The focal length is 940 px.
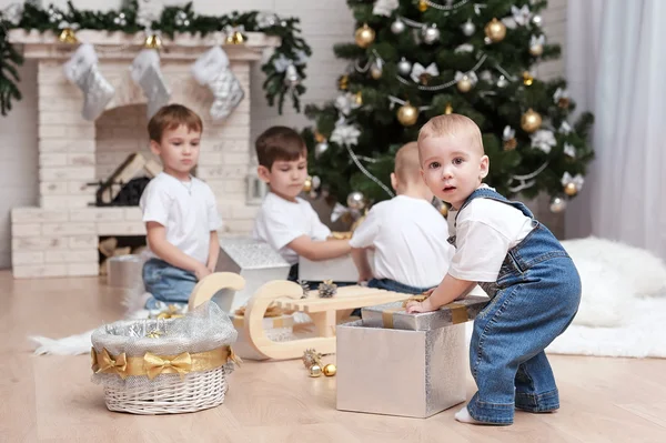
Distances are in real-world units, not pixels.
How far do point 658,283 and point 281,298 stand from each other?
70.0 inches

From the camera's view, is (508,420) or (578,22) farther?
(578,22)

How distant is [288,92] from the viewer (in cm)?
574

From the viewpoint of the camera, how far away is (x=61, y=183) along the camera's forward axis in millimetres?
5430

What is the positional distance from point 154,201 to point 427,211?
101 cm

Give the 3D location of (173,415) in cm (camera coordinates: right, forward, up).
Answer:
(-36, 214, -44)

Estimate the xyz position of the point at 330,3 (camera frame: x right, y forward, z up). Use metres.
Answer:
(-0.02, 5.97, 1.38)

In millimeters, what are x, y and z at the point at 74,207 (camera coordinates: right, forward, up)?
(-1488, 5406, 83)

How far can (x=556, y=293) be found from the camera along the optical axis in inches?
82.0

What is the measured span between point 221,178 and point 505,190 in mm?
1784

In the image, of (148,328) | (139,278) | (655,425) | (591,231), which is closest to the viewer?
(655,425)

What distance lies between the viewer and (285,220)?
144 inches

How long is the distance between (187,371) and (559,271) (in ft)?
2.86

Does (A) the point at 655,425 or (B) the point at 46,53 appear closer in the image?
(A) the point at 655,425

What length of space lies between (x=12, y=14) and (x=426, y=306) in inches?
154

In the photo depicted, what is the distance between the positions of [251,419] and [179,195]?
1.57m

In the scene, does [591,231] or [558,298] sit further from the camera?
[591,231]

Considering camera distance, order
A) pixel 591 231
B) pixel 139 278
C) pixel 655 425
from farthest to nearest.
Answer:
pixel 591 231 > pixel 139 278 > pixel 655 425

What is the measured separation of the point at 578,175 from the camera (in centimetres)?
473

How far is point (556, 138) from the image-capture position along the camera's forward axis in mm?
4758

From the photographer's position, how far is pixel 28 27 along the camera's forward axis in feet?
17.1

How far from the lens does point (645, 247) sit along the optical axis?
4.39m

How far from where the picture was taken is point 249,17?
5.47 metres
